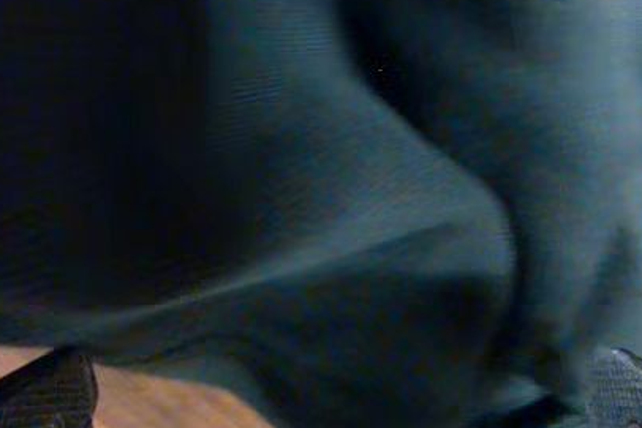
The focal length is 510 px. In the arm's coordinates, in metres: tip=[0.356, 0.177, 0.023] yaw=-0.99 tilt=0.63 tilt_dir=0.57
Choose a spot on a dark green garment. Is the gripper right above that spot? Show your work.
Dark green garment: at (337, 153)
Going straight down, the gripper lands at: (351, 351)
Error right in the image ≈ -0.003 m
Error up in the image ≈ 0.049 m
Image right, in the arm's axes = (cos(yaw), sin(yaw)) = (cos(-0.99), sin(-0.99)) = (0.549, -0.836)
Image up, in the arm's axes = (-sin(yaw), cos(yaw)) = (0.836, 0.549)
Move = error right × image right + error up × image up = -0.003 × (0.549, -0.836) + 0.049 × (0.836, 0.549) = (0.039, 0.029) m
New position = tip + move = (0.356, 0.177) + (0.039, 0.029) = (0.395, 0.206) m
Distance to move = √(0.039² + 0.029²) = 0.049 m
Lined up (within 0.02 m)? 0.049 ≥ 0.02, so no
